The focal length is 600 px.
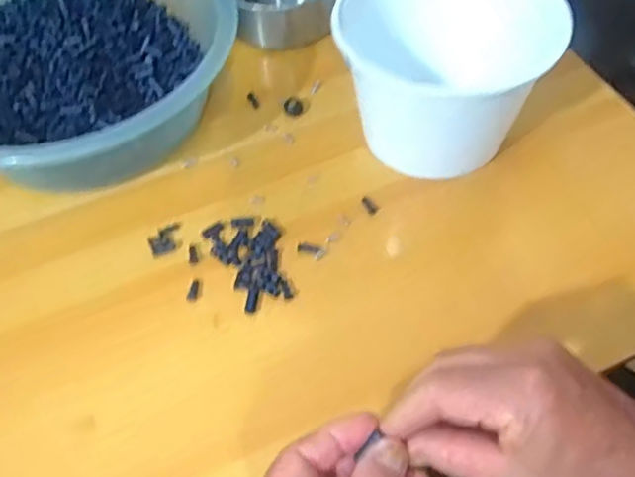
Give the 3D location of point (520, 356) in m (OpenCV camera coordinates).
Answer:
(0.083, 0.048, 0.247)

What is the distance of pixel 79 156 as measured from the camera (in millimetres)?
466

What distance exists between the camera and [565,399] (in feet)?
0.785

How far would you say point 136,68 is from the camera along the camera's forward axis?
537mm

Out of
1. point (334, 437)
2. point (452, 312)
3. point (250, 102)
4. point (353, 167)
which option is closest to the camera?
point (334, 437)

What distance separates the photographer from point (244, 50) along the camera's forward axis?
0.586 metres

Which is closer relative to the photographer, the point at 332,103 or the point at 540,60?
the point at 540,60

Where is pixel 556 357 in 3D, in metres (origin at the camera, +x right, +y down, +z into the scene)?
(0.099, 0.049, 0.249)

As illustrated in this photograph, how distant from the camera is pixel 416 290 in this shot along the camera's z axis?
1.463ft

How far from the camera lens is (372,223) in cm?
47.0

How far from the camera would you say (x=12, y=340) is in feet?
1.329

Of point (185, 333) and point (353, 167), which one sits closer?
point (185, 333)

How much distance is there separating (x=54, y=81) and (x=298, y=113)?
0.211 meters

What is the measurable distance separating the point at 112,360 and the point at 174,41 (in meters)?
0.298

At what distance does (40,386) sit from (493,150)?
36.4 cm

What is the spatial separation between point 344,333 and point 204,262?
0.388ft

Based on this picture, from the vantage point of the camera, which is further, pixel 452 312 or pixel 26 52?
pixel 26 52

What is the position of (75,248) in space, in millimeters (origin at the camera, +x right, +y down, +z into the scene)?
(-184, 8, 460)

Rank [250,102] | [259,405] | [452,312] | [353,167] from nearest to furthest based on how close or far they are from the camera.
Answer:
[259,405], [452,312], [353,167], [250,102]

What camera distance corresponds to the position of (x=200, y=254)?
45.6 cm

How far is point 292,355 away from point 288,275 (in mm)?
61

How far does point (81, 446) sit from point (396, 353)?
21.1 cm

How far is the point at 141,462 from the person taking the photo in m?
0.372
